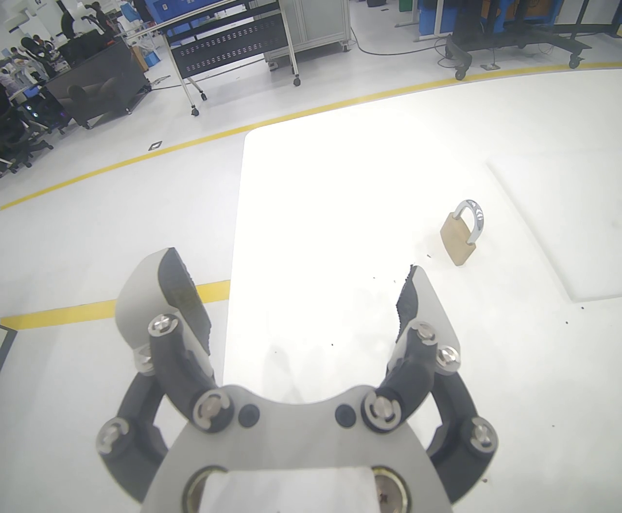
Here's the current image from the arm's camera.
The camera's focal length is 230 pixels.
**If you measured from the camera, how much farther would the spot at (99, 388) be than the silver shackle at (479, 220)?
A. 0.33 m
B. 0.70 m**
B

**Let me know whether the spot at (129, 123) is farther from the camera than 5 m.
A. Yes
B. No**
B

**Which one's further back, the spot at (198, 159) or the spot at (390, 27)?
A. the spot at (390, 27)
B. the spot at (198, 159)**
A

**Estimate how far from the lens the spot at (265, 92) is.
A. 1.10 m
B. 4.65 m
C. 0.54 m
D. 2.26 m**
D

